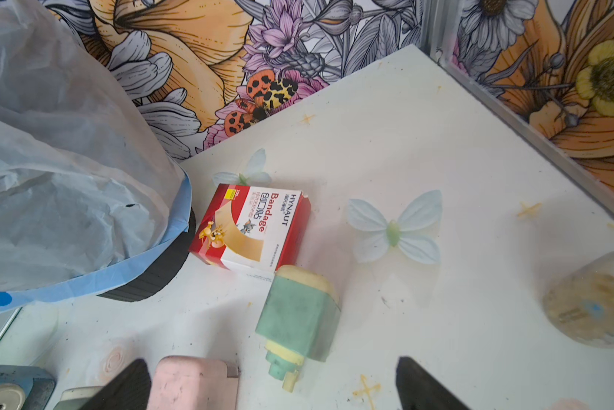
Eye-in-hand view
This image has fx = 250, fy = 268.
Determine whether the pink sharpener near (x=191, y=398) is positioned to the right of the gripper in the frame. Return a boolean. False
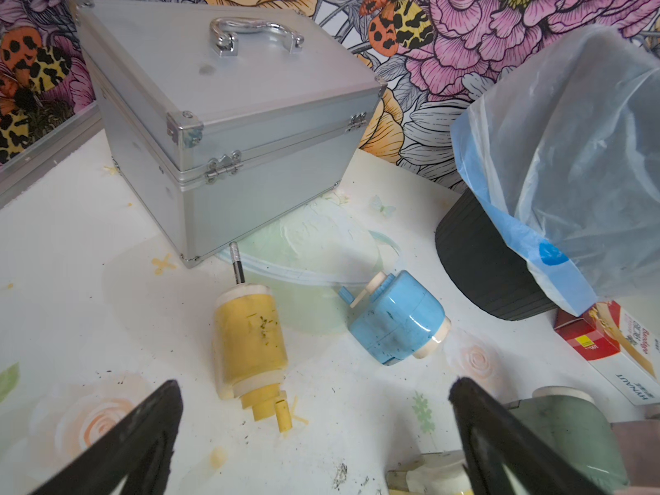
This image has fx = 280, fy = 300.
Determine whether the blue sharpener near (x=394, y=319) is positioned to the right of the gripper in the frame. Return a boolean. True
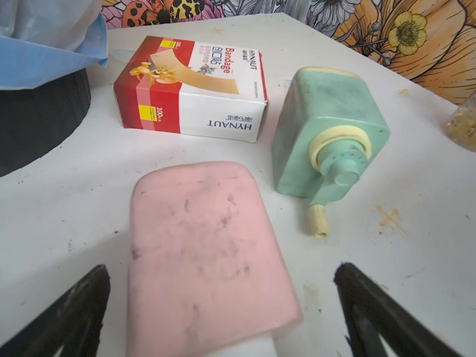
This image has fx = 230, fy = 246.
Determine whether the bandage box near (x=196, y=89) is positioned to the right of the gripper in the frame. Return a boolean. False
